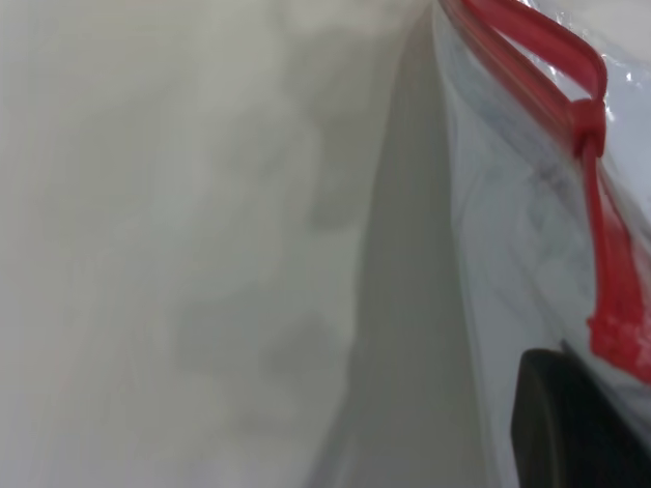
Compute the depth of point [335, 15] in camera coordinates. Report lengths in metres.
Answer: 0.329 metres.
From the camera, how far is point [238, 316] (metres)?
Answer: 0.252 metres.
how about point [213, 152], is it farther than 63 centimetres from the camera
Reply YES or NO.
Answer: NO.
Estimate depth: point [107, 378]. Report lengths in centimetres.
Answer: 23.6 centimetres.
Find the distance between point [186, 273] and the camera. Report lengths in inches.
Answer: 10.2 inches.
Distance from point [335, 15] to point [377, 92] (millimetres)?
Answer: 53 millimetres.
